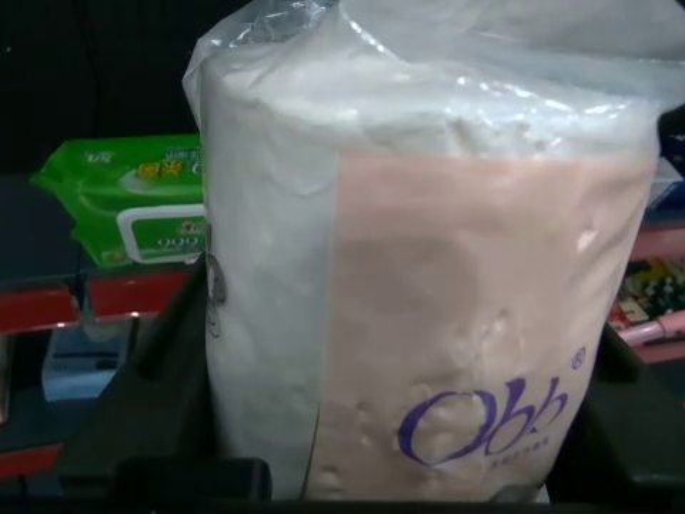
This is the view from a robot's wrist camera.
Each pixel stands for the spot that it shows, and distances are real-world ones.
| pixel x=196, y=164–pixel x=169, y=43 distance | 28cm |
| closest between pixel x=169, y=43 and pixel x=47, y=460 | pixel x=169, y=43 |
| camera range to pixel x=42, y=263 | 40cm |
